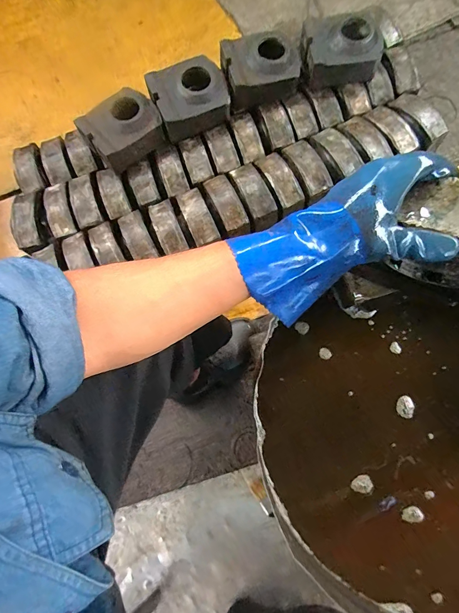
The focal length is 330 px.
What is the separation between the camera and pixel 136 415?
0.41 m

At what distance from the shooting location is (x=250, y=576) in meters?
0.74

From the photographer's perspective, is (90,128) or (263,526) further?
(90,128)

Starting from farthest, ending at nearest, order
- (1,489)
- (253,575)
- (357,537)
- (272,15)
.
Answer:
(272,15)
(253,575)
(357,537)
(1,489)

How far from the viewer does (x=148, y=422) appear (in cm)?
43.1

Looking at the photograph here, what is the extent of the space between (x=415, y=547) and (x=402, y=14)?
5.313 ft

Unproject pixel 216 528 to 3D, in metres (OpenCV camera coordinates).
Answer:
(-0.030, 0.513, 0.771)

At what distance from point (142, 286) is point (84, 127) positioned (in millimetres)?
743

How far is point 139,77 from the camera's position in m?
1.26

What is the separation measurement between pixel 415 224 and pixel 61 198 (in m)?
0.89

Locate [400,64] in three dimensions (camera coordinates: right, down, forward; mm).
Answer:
(470, -662, 915)

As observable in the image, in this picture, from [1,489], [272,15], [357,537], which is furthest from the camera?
[272,15]

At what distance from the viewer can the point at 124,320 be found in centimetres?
29.3

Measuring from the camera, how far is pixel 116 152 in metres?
0.84

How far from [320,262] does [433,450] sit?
532 mm

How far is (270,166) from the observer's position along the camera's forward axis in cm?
85.5

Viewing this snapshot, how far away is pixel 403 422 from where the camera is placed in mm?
677

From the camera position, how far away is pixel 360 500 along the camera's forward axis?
0.66m

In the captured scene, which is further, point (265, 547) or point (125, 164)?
point (125, 164)

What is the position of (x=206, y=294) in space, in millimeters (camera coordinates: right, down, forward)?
(-22, -11, 312)

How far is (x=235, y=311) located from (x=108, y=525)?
724mm

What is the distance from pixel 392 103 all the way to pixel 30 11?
1.48 meters

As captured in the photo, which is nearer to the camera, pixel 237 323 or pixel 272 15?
pixel 237 323
